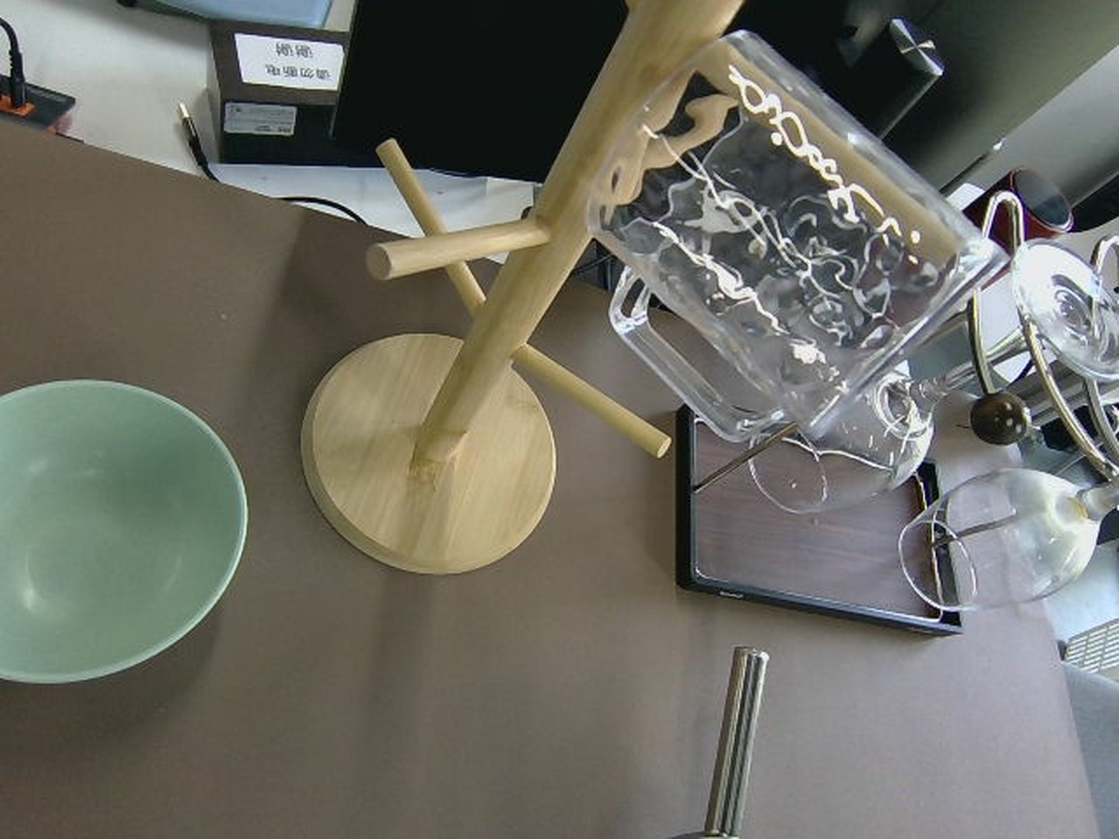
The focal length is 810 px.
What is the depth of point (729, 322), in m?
0.236
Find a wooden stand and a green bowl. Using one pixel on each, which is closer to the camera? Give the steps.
Wooden stand: pixel (429, 455), depth ≈ 45.7 cm
Green bowl: pixel (123, 490), depth ≈ 39.0 cm
Depths: 39.0 < 45.7
Closer: green bowl
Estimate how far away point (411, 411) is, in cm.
47.4
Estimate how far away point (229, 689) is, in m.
0.387
